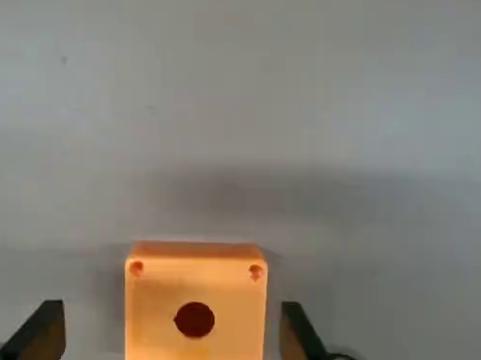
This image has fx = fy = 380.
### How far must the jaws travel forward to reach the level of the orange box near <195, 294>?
1.8 inches.

